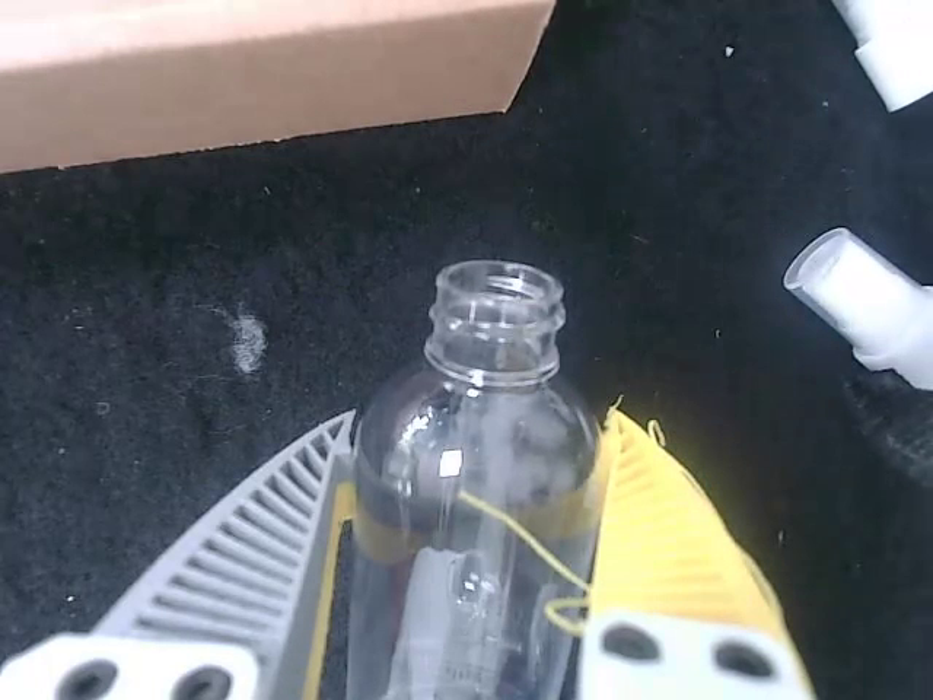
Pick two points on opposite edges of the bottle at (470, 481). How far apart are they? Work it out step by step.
Real span ≈ 4.0 cm
Endpoints: (356, 478), (598, 485)
Apparent span = sqrt((598 - 356)^2 + (485 - 478)^2) = 242 px
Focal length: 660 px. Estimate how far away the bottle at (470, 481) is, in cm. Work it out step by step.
Distance = focal length * real span / apparent span = 660 * 4.0 / 242 = 10.9 cm
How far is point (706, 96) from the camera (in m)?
0.161
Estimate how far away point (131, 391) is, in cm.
15.6
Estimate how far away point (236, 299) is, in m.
0.157
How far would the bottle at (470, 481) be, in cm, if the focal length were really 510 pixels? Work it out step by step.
Distance = focal length * real span / apparent span = 510 * 4.0 / 242 = 8.4 cm
